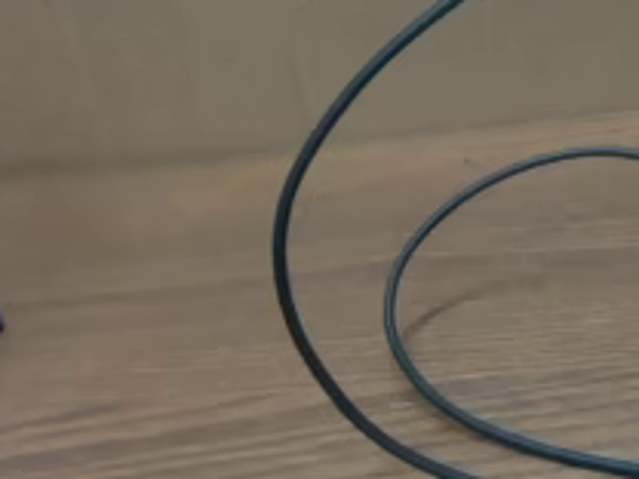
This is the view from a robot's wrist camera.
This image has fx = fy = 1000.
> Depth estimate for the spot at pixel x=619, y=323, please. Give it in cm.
about 41.7 centimetres
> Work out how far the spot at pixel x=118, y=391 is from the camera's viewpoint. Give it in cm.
about 46.7 centimetres
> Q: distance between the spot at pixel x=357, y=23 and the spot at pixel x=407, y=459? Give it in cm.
about 33.8 centimetres
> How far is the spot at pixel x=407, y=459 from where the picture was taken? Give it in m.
about 0.353 metres
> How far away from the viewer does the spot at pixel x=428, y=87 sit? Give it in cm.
about 62.8 centimetres
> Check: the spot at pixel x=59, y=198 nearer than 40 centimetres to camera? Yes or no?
no
